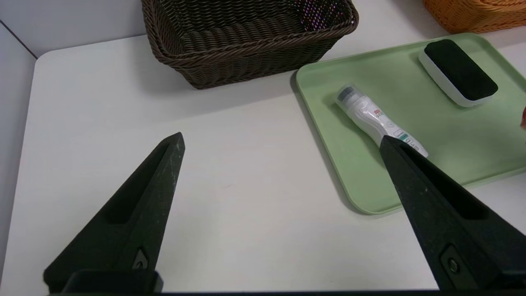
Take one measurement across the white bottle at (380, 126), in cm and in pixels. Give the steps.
Real span ~ 3.5 cm
Endpoints: (371, 137), (388, 118)
Apparent span = sqrt((388 - 371)**2 + (137 - 118)**2) = 25 px
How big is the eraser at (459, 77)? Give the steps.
Real span ~ 13.1 cm
Endpoints: (427, 45), (484, 101)
Apparent span = sqrt((484 - 427)**2 + (101 - 45)**2) = 80 px
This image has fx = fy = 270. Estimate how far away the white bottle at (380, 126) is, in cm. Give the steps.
Distance from the camera = focal length * real span / apparent span = 270 * 3.5 / 25 = 37.8 cm
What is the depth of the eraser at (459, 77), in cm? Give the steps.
Distance from the camera = focal length * real span / apparent span = 270 * 13.1 / 80 = 44.2 cm
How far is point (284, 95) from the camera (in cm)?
43.8
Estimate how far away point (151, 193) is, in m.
0.084
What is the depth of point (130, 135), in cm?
39.7
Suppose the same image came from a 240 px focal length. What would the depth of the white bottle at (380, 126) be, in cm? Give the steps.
Distance from the camera = focal length * real span / apparent span = 240 * 3.5 / 25 = 33.6 cm
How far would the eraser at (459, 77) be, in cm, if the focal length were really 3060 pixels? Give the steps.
Distance from the camera = focal length * real span / apparent span = 3060 * 13.1 / 80 = 501.1 cm
